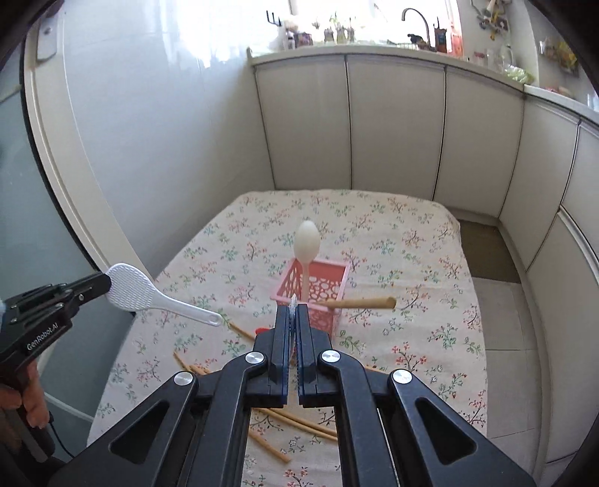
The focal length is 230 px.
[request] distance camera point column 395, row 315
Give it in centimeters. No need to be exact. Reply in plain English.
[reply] Looking through the camera, point column 395, row 315 is about 32 centimeters away.
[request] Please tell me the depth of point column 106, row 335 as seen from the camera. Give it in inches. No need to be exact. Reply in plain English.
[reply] The z-distance from the camera to point column 106, row 335 is 12 inches.
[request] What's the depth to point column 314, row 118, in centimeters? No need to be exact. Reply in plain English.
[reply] Point column 314, row 118 appears at a camera distance of 87 centimeters.
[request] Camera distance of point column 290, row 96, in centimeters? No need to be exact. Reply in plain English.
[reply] Point column 290, row 96 appears at a camera distance of 83 centimeters.
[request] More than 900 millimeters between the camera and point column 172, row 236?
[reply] no
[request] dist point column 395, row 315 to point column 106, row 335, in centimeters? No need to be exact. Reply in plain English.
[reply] The segment joining point column 395, row 315 and point column 106, row 335 has a length of 53 centimeters.
